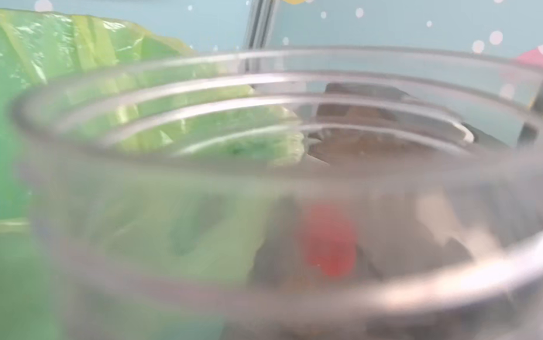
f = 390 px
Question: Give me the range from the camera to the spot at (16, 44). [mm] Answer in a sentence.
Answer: The spot at (16, 44) appears at a camera distance of 285 millimetres.

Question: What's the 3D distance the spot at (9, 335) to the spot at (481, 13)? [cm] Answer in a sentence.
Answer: The estimated distance from the spot at (481, 13) to the spot at (9, 335) is 68.1 centimetres.

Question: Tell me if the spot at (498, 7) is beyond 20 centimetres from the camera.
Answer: Yep.

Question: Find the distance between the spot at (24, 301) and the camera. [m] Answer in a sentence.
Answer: The distance from the camera to the spot at (24, 301) is 0.143 metres.

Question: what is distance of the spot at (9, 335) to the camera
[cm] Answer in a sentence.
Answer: From the lens, the spot at (9, 335) is about 14.7 centimetres away.

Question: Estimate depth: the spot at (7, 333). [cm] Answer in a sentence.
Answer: Relative to the camera, the spot at (7, 333) sits at a depth of 14.6 centimetres.

